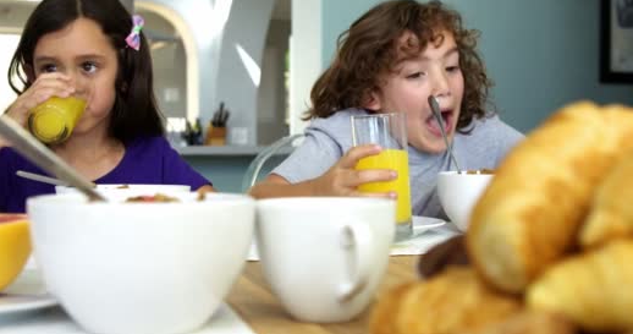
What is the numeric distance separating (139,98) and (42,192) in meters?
0.32

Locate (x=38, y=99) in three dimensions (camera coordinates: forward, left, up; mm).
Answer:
(1305, 523, 126)

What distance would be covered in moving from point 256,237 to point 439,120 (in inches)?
37.5

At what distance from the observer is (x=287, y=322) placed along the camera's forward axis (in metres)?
0.50

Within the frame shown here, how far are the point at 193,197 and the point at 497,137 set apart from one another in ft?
4.16

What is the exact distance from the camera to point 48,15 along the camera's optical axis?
156cm

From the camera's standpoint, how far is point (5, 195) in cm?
161

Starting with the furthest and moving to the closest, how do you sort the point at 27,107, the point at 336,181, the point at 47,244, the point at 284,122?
the point at 284,122
the point at 27,107
the point at 336,181
the point at 47,244

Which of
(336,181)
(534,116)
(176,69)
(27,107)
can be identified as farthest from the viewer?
(176,69)

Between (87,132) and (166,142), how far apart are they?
0.68 feet

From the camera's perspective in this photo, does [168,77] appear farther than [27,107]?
Yes

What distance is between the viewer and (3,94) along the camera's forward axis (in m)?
7.59

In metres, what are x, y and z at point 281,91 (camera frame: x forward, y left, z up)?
(11.61, 0.58, 1.26)

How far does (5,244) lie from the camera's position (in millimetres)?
542

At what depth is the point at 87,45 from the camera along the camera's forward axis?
1547mm

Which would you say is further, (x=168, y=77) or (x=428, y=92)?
(x=168, y=77)

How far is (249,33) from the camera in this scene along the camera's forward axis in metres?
5.62

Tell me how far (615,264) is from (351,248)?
0.23 metres

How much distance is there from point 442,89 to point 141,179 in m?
0.74

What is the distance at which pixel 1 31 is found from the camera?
289 inches

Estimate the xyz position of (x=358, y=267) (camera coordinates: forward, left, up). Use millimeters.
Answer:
(448, -27, -64)

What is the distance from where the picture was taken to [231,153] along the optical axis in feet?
11.1

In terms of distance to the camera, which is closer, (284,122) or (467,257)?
(467,257)
